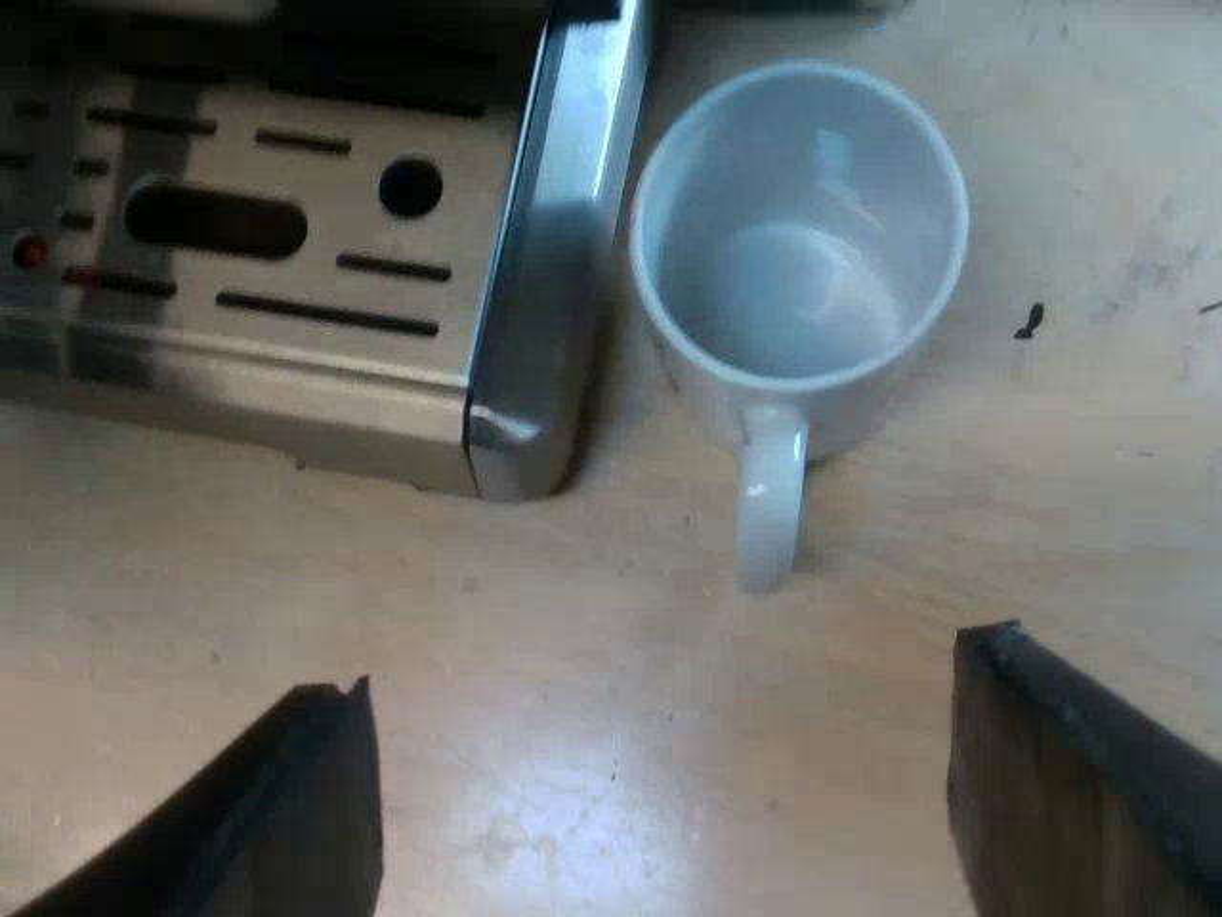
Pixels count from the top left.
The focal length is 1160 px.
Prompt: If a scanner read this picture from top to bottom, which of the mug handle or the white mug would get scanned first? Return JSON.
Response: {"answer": "the white mug"}

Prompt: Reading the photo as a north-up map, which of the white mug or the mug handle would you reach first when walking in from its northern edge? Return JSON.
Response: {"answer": "the white mug"}

